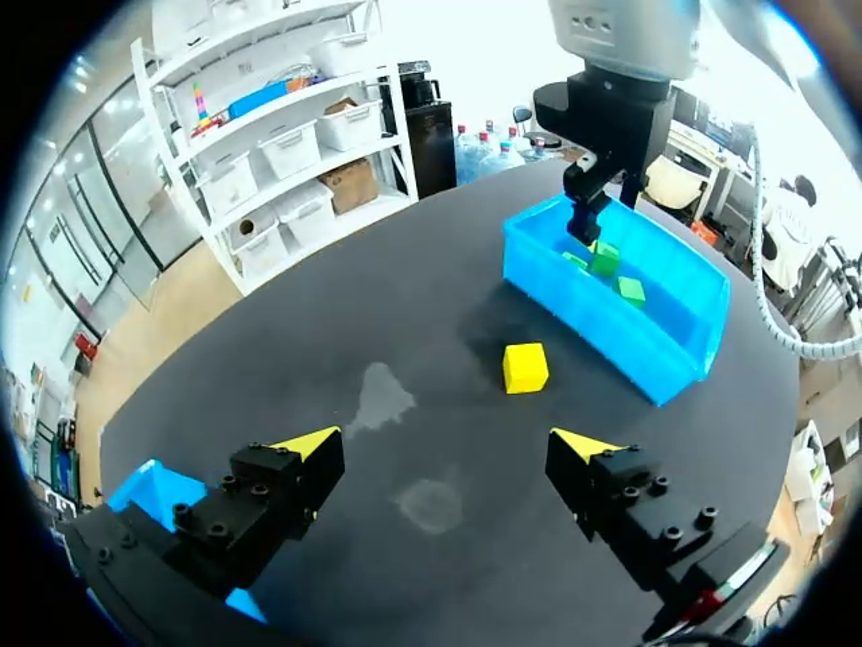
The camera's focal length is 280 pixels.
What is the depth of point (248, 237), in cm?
111.7
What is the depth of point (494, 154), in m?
1.358
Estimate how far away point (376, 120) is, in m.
1.107
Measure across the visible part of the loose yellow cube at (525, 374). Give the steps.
True size ≈ 4.1 cm
Opposite edges: (523, 344), (527, 393)
Size in pixels = √((527 − 523)² + (393 − 344)²) = 49 px
